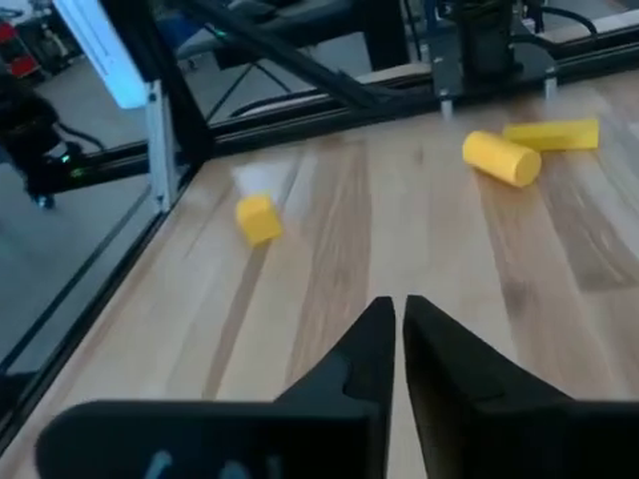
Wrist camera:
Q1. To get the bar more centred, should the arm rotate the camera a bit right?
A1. Yes.

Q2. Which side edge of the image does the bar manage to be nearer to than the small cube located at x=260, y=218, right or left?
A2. Right.

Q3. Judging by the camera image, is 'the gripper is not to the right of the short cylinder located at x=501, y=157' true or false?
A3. True.

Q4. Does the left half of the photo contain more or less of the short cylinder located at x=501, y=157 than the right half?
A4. Less.

